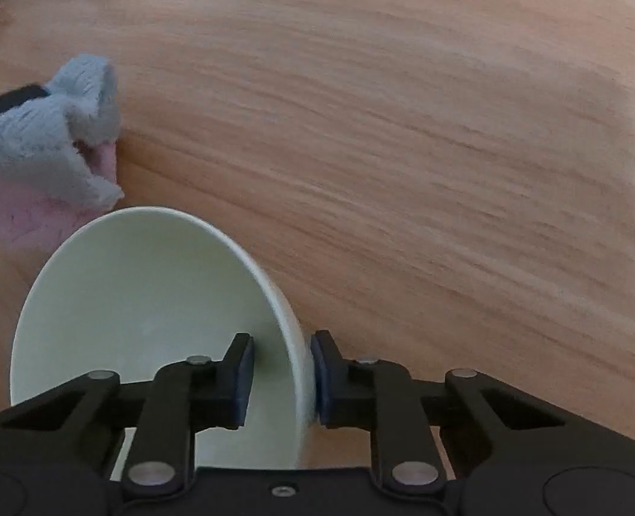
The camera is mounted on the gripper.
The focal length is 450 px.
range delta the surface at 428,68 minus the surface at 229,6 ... -2 in.
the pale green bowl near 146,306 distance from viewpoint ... 6 in.
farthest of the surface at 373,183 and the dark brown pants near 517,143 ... Not in this picture.
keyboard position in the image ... Can't see any keyboard.
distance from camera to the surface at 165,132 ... 9 in.
